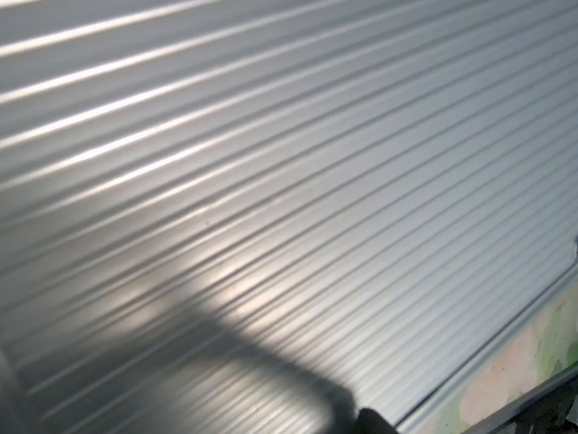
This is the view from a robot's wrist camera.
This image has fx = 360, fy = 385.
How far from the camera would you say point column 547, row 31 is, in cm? Depth: 13cm.
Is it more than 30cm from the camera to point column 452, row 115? no
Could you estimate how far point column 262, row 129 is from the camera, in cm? 7cm, roughly.
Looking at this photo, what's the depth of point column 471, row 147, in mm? It's about 117mm away.
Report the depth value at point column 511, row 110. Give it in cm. About 13cm from the camera.
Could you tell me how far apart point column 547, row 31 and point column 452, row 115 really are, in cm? Straight line: 5cm.
